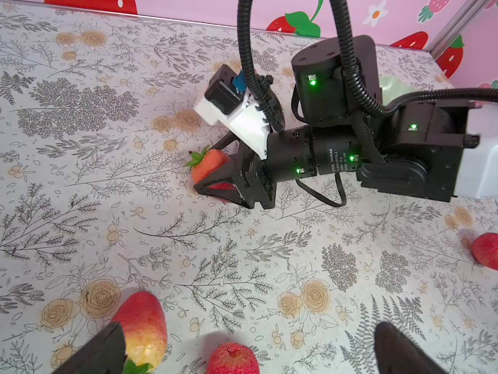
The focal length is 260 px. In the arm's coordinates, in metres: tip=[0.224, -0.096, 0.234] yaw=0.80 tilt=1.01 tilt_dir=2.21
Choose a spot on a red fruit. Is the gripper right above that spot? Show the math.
Red fruit: pixel (233, 369)
Where the gripper would land: (200, 343)
Offset right in the image ≈ 0.029 m
Offset up in the image ≈ -0.021 m
Image right, in the arm's axes = (cos(yaw), sin(yaw)) = (cos(0.80), sin(0.80)) = (0.697, 0.717)
Image up, in the arm's axes = (-sin(yaw), cos(yaw)) = (-0.717, 0.697)
Move = offset right × image right + offset up × image up = 0.029 × (0.697, 0.717) + (-0.021) × (-0.717, 0.697) = (0.035, 0.006) m
Target = tip + move = (0.224, -0.096) + (0.035, 0.006) = (0.259, -0.090) m
Distance to move = √(0.035² + 0.006²) = 0.036 m
Lined up (within 0.02 m)? 0.036 ≥ 0.02, so no
